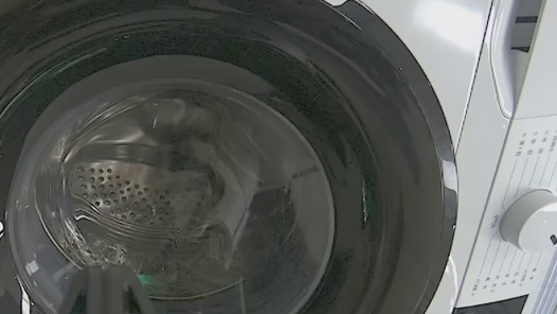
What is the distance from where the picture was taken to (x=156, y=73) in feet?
1.29

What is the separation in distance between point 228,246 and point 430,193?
181 millimetres

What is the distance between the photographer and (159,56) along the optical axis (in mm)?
380

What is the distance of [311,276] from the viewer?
19.44 inches

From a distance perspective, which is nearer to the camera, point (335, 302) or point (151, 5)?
point (151, 5)

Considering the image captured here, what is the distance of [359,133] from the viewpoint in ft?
1.39

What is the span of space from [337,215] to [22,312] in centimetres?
30.0

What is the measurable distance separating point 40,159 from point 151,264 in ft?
0.54

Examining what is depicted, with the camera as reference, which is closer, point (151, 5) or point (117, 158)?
point (151, 5)

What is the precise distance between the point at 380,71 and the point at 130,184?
0.23 metres

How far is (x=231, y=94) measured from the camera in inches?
16.42

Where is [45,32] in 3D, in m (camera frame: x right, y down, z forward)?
(-0.158, -0.088, 0.337)

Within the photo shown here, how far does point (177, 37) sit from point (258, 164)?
5.88 inches

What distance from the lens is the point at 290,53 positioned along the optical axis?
38.5cm

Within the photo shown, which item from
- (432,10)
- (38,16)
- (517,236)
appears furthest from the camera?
(517,236)

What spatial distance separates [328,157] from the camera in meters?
0.45

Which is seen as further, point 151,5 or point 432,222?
point 432,222

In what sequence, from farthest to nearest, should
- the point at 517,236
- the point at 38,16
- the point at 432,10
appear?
1. the point at 517,236
2. the point at 432,10
3. the point at 38,16

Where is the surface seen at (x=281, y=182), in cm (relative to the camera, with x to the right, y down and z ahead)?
(0.1, 2.4, 47.9)

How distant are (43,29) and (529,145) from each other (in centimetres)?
39.3

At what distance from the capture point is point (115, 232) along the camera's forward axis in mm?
491

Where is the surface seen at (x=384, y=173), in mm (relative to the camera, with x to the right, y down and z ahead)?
(78, 14, 440)

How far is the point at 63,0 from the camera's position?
329 millimetres
